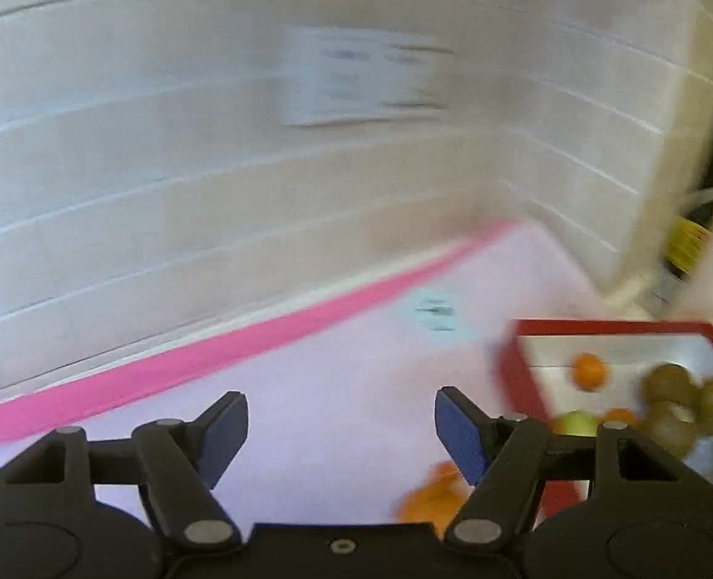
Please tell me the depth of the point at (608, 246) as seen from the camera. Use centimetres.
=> 49.2 cm
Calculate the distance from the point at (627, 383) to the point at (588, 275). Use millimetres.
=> 146 mm
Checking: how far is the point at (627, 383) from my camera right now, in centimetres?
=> 45.9 cm
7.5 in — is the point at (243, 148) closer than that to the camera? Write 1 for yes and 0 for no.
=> 0
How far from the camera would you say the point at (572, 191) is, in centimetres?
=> 51.0 cm
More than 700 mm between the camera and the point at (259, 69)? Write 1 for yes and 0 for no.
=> 0
